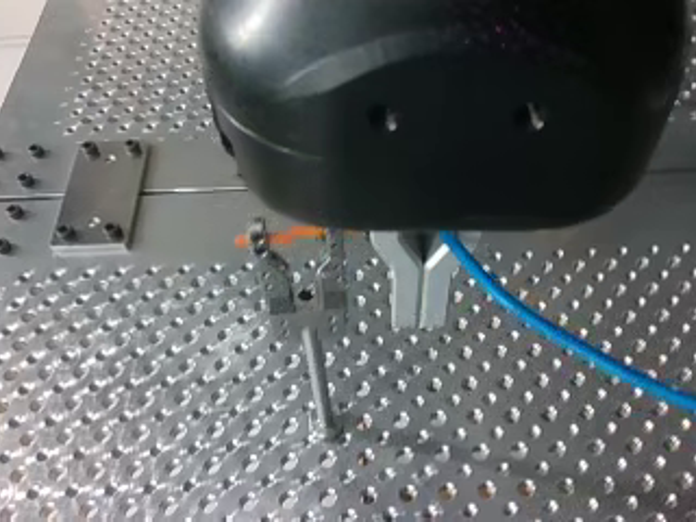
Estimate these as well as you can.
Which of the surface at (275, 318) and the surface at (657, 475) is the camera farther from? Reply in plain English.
My answer is the surface at (657, 475).
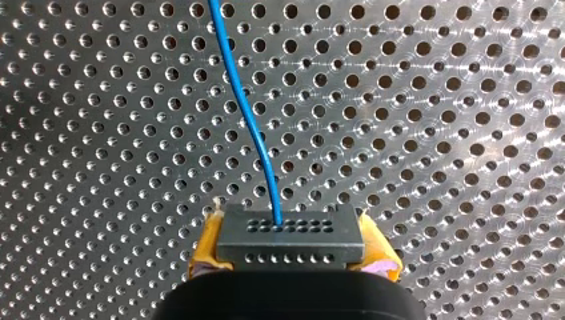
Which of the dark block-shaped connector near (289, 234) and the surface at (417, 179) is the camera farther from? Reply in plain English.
My answer is the surface at (417, 179).
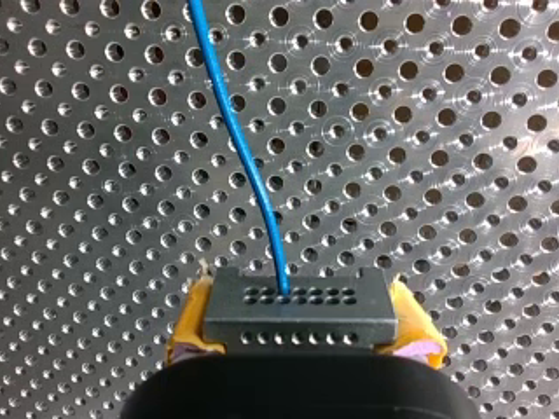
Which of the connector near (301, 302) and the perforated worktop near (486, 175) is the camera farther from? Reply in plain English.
My answer is the perforated worktop.
